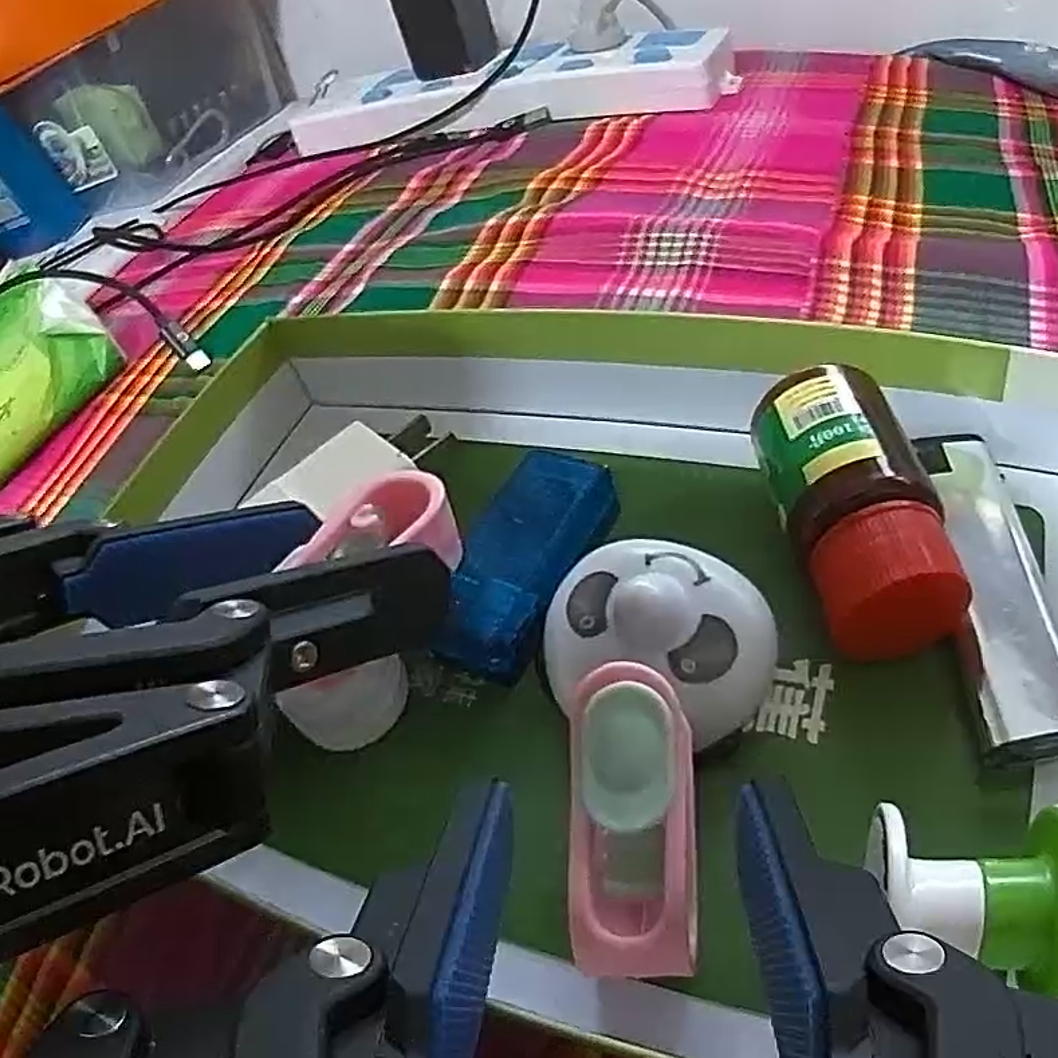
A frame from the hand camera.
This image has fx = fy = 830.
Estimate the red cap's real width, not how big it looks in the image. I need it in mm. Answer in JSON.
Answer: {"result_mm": 26}
